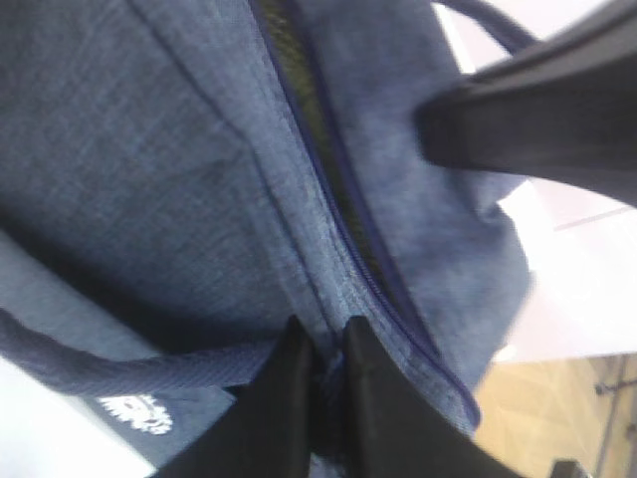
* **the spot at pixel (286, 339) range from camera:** 4.1 in.
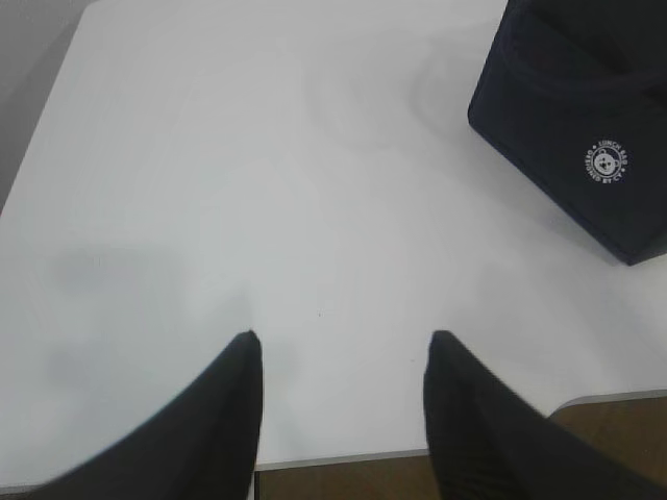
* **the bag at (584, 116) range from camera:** 15.2 in.
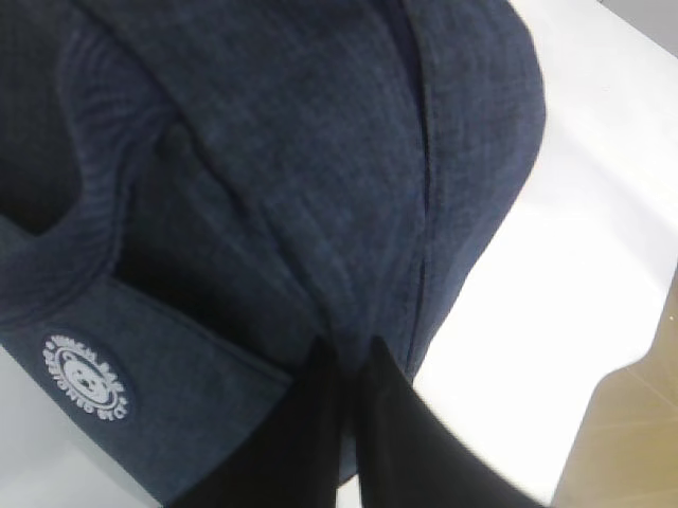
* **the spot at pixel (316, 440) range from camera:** 3.0 in.
